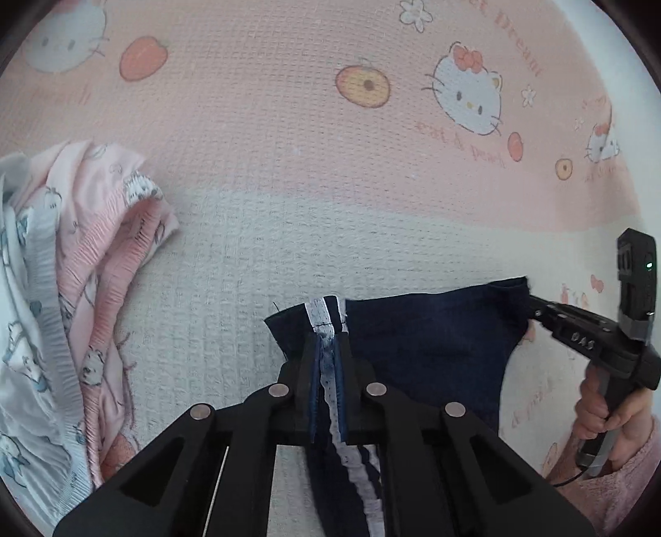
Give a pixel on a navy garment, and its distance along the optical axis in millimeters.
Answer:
[430,339], 174 millimeters

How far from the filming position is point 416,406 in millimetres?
69

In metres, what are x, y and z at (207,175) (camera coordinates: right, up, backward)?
(-0.095, 0.073, -0.172)

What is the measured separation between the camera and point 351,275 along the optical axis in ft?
0.604

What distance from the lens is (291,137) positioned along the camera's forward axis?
0.657 ft

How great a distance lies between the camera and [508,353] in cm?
20.1

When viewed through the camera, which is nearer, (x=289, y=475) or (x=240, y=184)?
(x=289, y=475)

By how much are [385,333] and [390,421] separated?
0.108 metres

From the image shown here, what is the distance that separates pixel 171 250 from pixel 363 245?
0.465 ft

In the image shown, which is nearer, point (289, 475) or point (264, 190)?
point (289, 475)

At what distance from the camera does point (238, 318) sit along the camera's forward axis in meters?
0.150

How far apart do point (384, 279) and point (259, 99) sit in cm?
19.7

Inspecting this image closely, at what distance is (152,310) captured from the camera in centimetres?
13.2

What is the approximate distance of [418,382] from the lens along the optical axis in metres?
0.163

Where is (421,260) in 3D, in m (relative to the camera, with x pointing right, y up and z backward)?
(0.079, 0.007, -0.209)

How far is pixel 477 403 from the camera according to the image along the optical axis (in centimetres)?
17.2

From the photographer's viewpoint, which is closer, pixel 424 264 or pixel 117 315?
pixel 117 315

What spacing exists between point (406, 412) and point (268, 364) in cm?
10.1
